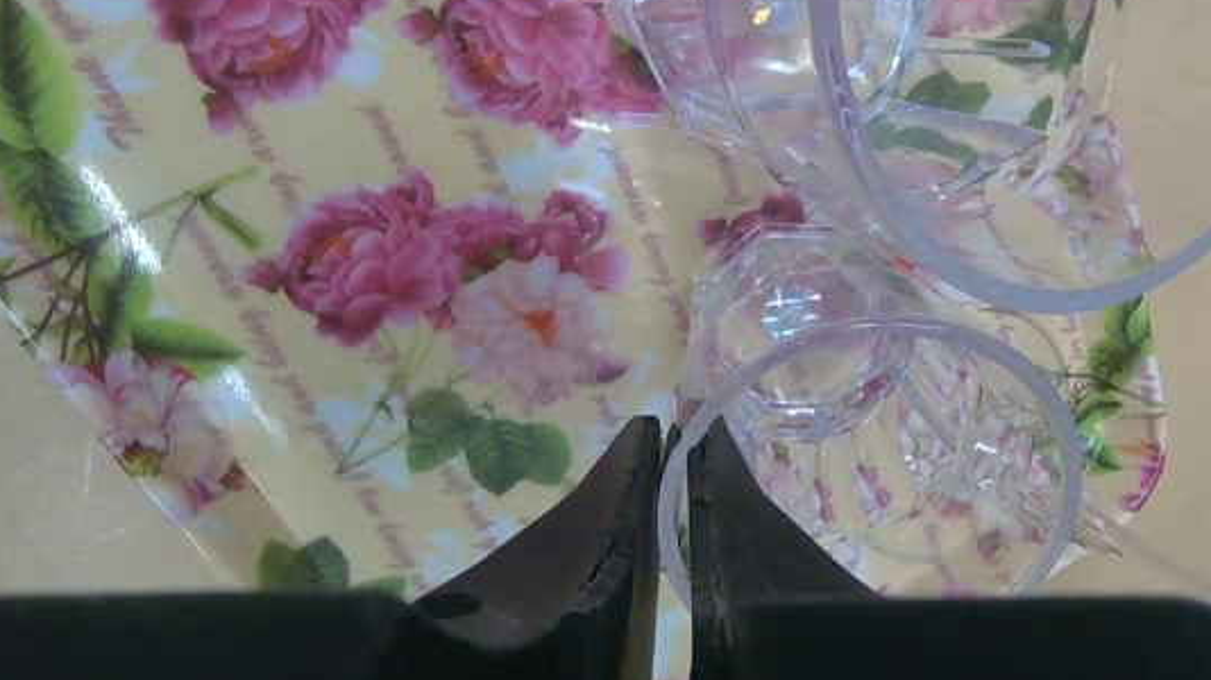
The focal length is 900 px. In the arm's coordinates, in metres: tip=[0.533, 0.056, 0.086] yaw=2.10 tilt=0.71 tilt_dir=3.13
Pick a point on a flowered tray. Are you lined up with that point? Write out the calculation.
Flowered tray: pixel (350, 209)
Going straight down, the gripper lands at: (595, 352)
Offset right in the image ~ -0.045 m
Offset up in the image ~ 0.033 m
Image right, in the arm's axes = (cos(yaw), sin(yaw)) = (cos(2.10), sin(2.10)) = (-0.505, 0.863)
Image up, in the arm's axes = (-sin(yaw), cos(yaw)) = (-0.863, -0.505)
Move = offset right * image right + offset up * image up = -0.045 * (-0.505, 0.863) + 0.033 * (-0.863, -0.505) = (-0.006, -0.056) m
New position = tip + move = (0.533, 0.056) + (-0.006, -0.056) = (0.527, 0.000) m
Length of the move = sqrt((-0.006)**2 + (-0.056)**2) = 0.056 m
Lined up (within 0.02 m)? 0.056 >= 0.02, so no
